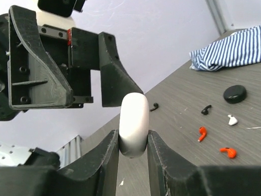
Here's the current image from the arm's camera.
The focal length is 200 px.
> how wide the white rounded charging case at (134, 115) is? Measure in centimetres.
~2.0 cm.
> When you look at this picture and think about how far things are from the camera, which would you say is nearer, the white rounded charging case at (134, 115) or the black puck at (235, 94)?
The white rounded charging case.
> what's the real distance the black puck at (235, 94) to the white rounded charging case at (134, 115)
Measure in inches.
~14.6 in.
